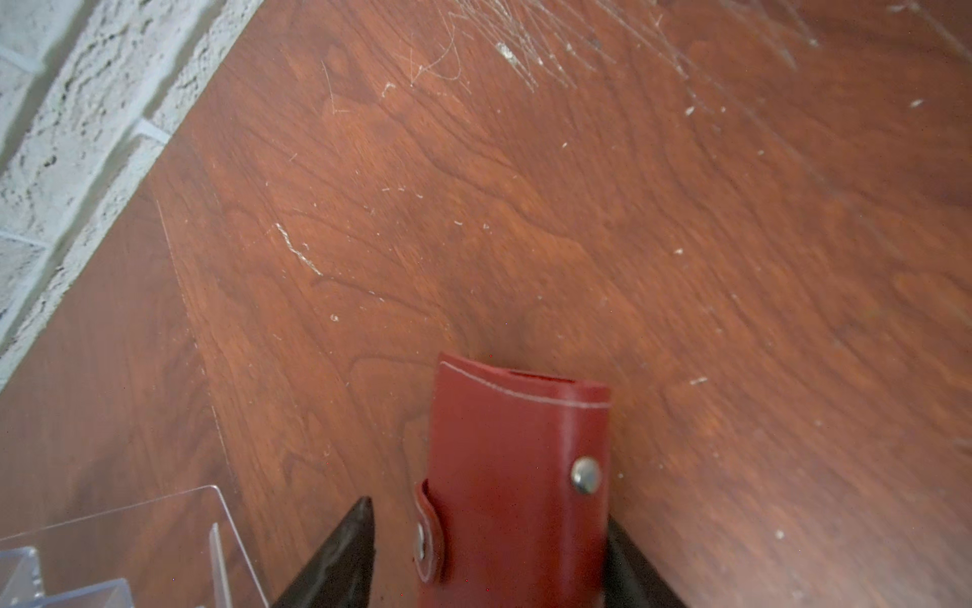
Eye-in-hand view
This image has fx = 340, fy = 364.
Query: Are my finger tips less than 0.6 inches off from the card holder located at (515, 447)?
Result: No.
